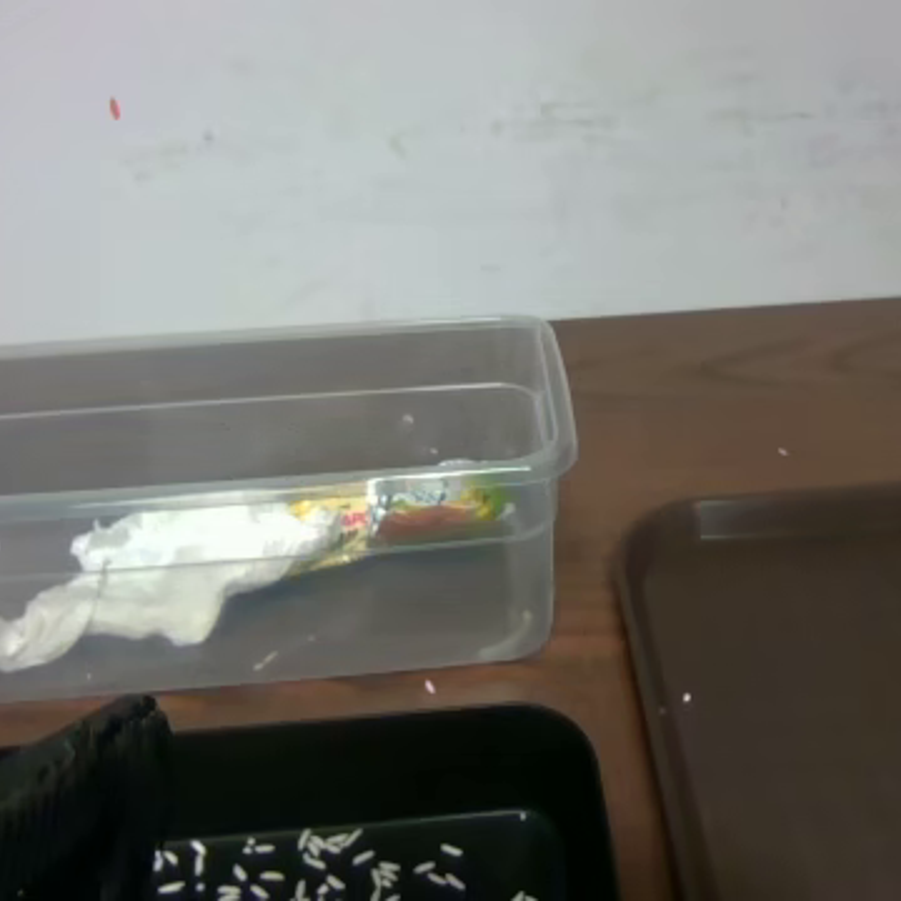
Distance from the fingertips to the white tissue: 9 inches.
